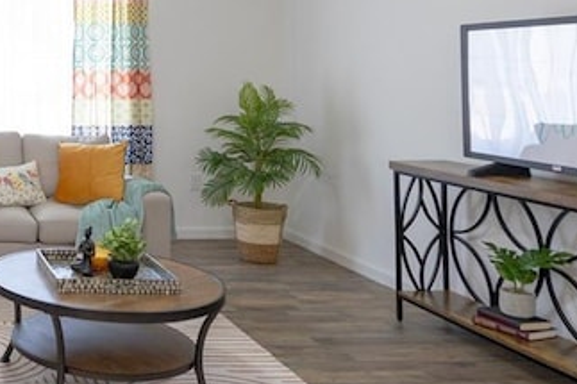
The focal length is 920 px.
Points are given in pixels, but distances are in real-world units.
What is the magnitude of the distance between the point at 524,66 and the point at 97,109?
13.6 feet

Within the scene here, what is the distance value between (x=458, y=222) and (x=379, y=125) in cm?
121

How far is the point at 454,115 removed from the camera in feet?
16.4

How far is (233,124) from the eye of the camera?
297 inches

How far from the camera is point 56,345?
3288 millimetres

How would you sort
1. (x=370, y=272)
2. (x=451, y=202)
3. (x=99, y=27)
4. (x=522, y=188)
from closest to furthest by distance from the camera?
(x=522, y=188)
(x=451, y=202)
(x=370, y=272)
(x=99, y=27)

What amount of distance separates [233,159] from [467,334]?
270 cm

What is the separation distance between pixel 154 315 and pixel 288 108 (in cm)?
399

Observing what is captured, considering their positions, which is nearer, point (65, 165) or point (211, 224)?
point (65, 165)

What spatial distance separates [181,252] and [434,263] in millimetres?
2404

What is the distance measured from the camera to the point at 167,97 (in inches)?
297

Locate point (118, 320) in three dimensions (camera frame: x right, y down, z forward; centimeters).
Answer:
(-57, 43, 301)

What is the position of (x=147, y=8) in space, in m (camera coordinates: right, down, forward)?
(-1.13, -1.47, 7.43)

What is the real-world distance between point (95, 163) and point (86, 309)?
110 inches

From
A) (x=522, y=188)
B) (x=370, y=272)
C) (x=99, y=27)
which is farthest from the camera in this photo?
(x=99, y=27)

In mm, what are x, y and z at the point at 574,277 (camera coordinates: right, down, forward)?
(1190, 362, 3929)

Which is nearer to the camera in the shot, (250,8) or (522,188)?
(522,188)

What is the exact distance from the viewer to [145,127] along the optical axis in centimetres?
741

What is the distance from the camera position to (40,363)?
10.5 feet

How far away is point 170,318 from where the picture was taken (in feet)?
9.94

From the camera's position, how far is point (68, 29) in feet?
23.9

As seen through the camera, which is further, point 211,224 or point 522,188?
point 211,224

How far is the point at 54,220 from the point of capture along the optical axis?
5243mm
